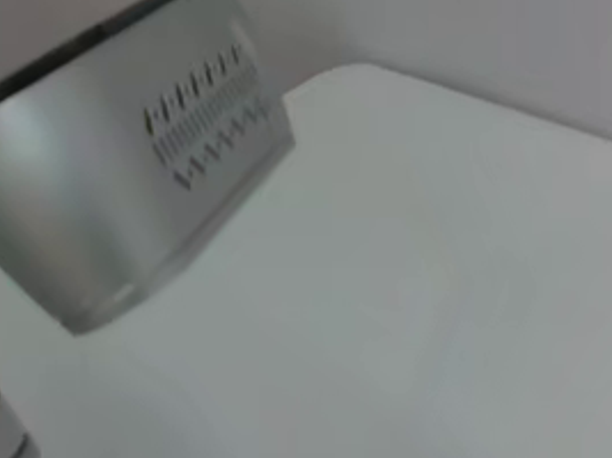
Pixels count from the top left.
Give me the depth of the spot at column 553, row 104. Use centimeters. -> 69.4 centimeters
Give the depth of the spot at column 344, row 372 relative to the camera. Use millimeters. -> 580 millimeters
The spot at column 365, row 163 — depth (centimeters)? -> 73.4 centimeters
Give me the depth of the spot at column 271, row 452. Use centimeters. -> 55.0 centimeters
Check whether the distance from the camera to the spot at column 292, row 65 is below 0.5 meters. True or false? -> False
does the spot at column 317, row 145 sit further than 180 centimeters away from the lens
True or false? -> False
